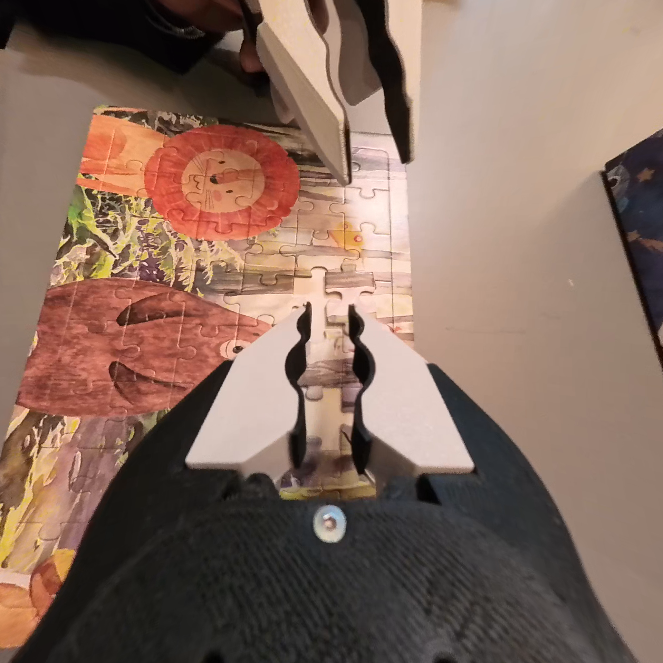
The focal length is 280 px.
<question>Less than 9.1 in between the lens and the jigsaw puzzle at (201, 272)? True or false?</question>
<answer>True</answer>
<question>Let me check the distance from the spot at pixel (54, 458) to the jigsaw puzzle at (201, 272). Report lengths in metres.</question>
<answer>That's roughly 0.121 m.</answer>
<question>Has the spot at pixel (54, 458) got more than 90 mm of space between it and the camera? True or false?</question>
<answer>True</answer>
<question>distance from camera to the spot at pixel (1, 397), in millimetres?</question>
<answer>Depth: 146 mm.</answer>
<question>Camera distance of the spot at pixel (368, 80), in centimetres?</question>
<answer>Close to 14.9 cm.</answer>
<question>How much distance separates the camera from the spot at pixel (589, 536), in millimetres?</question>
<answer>Estimated at 154 mm.</answer>
